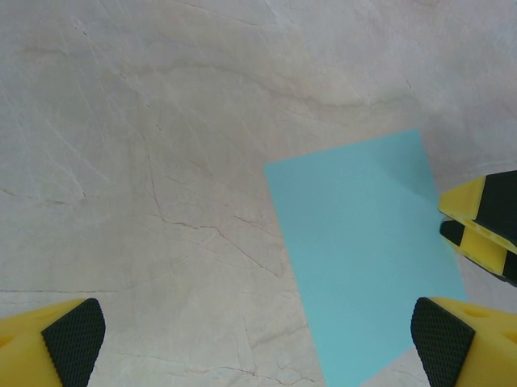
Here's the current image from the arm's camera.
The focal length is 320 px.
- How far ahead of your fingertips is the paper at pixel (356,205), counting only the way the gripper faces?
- 0.174 m
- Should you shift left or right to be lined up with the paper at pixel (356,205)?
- right
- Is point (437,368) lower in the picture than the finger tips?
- yes
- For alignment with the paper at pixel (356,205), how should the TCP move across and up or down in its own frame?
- 0.089 m right, 0.056 m down
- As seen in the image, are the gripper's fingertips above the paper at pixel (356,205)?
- no
